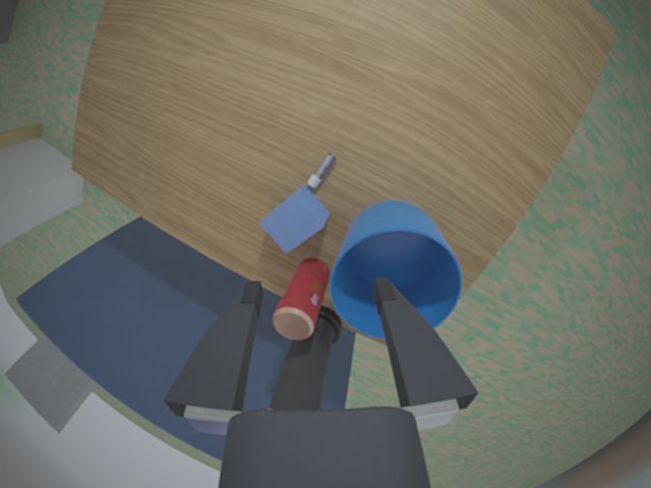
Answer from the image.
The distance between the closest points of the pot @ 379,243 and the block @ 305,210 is 3cm.
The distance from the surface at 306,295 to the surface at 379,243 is 13cm.
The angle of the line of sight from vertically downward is 27°.
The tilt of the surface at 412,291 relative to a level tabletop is 87°.
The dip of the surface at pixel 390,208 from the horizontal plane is 87°.
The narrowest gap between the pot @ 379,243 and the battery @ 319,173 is 7cm.
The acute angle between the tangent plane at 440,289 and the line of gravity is 3°.
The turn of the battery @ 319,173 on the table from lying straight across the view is 56°.
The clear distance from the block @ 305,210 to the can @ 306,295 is 4cm.
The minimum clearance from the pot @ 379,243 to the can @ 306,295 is 3cm.
